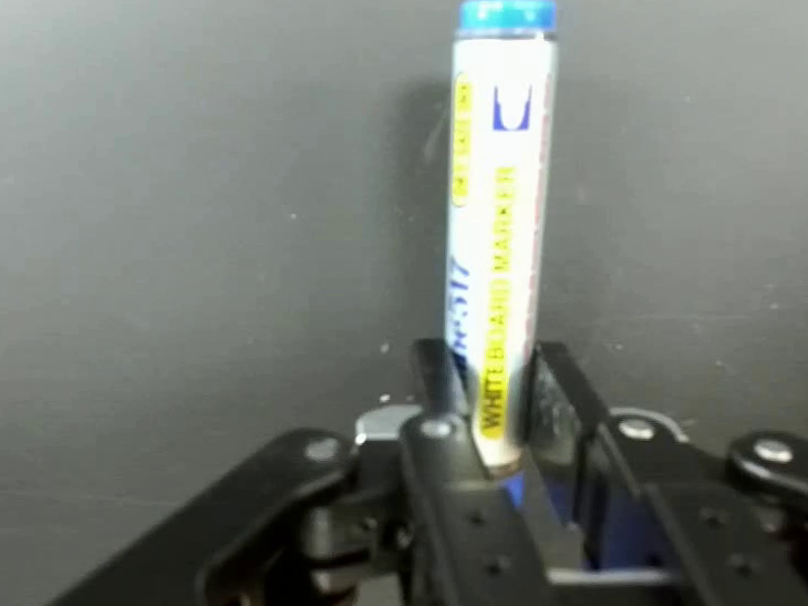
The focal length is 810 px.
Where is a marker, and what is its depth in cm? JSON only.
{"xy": [504, 45], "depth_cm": 14.3}
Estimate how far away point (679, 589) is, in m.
0.092
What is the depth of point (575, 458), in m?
0.140
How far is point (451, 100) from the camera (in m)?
0.191
